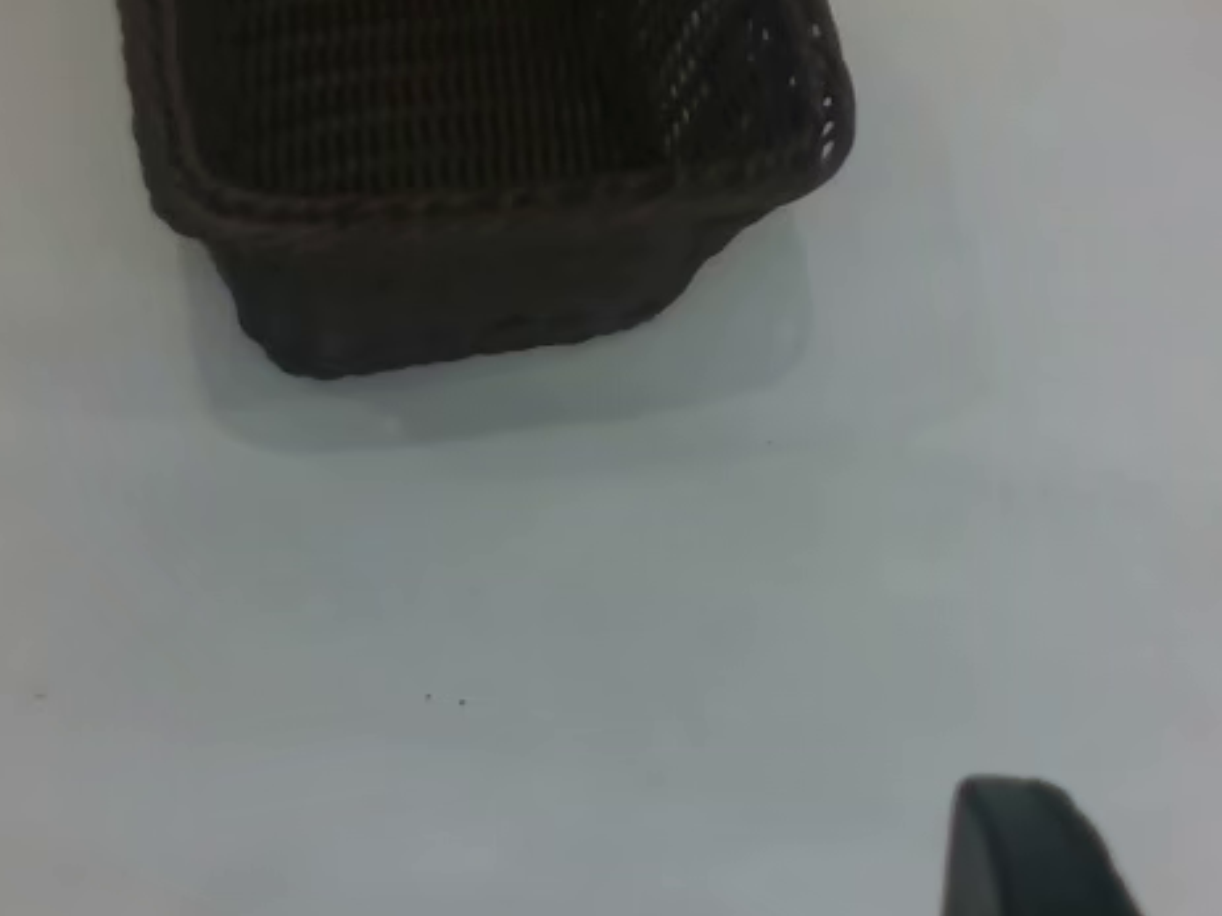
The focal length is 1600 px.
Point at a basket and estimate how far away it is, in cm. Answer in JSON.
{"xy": [473, 98], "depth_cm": 55.7}
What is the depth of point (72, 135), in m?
0.548
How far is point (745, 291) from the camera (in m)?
0.537
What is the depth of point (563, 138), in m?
0.551
